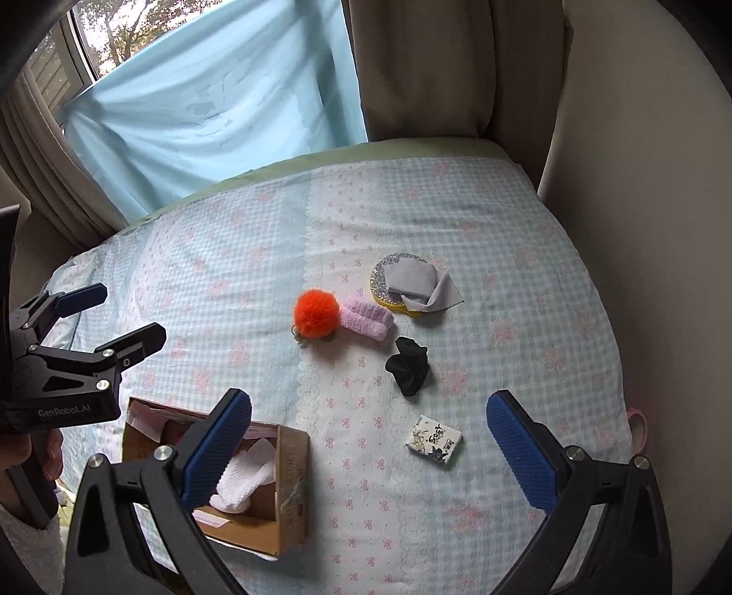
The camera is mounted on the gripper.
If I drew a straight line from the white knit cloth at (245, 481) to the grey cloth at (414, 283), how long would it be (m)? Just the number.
0.393
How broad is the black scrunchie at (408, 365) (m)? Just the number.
0.062
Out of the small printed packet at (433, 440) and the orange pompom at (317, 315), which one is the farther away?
orange pompom
